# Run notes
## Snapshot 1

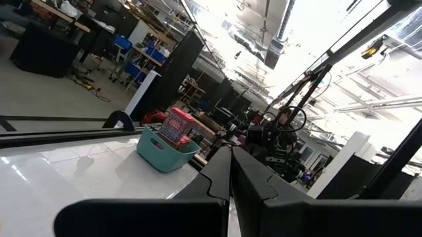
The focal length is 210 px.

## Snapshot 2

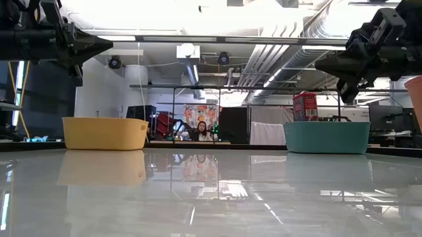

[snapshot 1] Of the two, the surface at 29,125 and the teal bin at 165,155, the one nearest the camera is the teal bin at 165,155.
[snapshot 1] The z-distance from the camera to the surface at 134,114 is 3.1 m.
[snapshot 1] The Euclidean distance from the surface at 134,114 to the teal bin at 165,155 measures 2.7 m.
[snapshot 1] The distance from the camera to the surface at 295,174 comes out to 1.8 m.
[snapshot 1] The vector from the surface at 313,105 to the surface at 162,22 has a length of 3.8 m.
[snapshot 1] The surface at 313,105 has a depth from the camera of 4.3 m.
